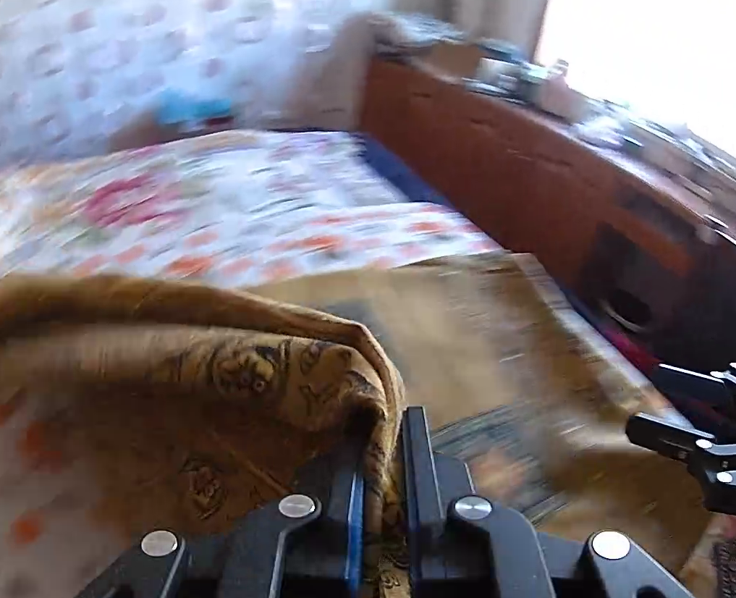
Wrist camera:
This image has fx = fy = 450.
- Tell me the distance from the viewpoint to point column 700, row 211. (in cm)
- About 98.6 cm.
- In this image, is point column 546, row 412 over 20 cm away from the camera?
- Yes.
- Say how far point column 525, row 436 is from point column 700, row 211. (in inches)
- About 45.0 in.
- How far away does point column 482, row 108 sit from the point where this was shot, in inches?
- About 59.7 in.
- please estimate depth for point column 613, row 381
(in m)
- About 0.319 m.
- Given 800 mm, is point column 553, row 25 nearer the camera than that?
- No.
